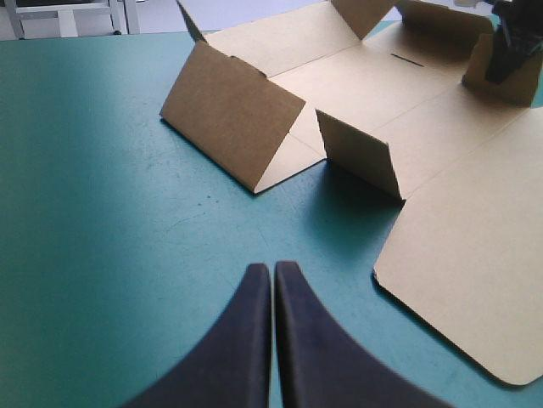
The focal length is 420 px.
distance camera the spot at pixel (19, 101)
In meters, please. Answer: 0.522 m from the camera.
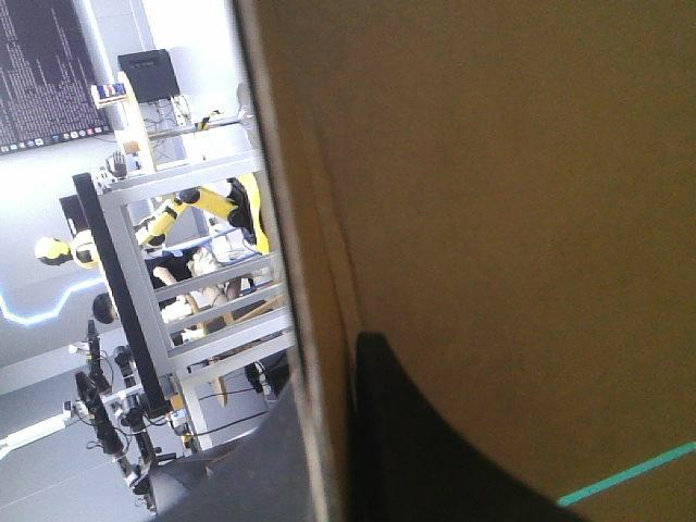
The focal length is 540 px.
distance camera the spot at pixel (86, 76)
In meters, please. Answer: 4.033 m from the camera.
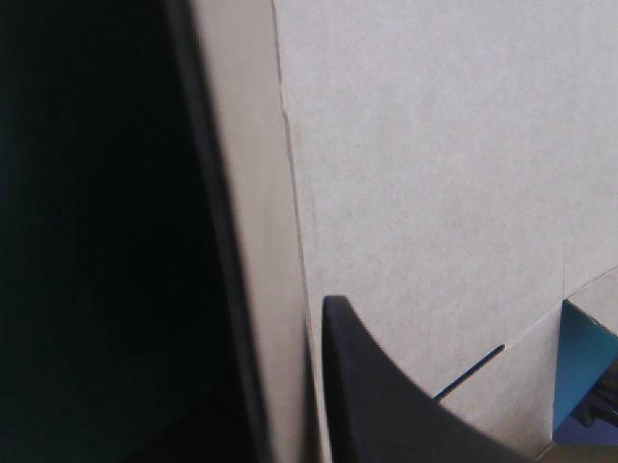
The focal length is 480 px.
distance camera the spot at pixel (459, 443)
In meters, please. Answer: 0.061 m from the camera.
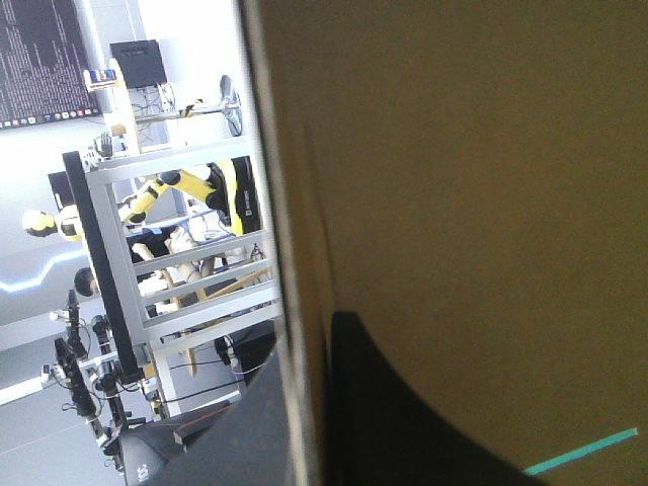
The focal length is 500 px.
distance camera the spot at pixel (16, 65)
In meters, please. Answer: 3.892 m from the camera.
